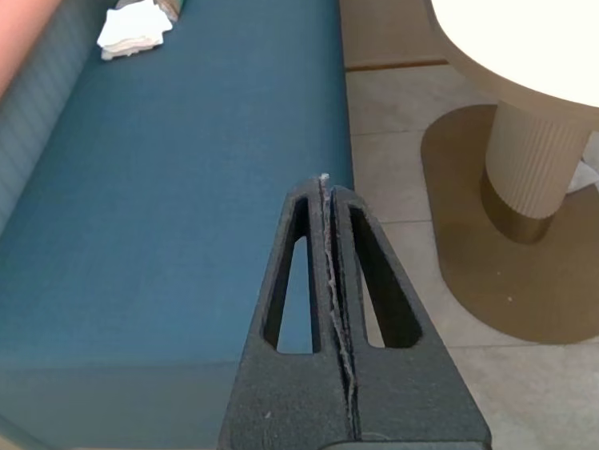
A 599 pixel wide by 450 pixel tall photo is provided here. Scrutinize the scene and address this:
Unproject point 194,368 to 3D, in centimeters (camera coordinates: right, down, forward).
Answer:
(-11.4, 15.4, 55.5)

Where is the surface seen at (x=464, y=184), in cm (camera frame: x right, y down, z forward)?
(39.8, -9.8, 128.8)

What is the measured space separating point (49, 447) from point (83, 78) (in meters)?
0.638

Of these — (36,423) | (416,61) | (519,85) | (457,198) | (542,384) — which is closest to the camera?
(519,85)

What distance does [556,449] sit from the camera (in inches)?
34.94

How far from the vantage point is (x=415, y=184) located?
1307 mm

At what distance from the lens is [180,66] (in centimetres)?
92.5

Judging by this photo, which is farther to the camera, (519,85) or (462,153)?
(462,153)

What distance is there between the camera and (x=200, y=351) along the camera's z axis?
21.71 inches

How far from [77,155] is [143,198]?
0.548ft

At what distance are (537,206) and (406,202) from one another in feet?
0.962

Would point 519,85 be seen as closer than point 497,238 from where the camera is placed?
Yes

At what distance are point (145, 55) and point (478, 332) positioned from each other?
0.834 meters

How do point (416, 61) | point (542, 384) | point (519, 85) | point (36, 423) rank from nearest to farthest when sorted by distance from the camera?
point (519, 85) < point (36, 423) < point (542, 384) < point (416, 61)

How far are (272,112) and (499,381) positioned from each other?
636mm

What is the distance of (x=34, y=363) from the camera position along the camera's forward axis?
1.825ft

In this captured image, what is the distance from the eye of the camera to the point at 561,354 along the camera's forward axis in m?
0.996

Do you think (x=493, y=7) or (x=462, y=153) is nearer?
(x=493, y=7)

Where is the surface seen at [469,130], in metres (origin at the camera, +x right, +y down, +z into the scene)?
(0.448, -0.252, 1.406)

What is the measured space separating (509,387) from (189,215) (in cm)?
66.7

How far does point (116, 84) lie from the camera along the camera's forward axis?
0.911m

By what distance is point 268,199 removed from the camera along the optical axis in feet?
2.266

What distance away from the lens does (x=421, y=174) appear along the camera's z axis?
1.325 m
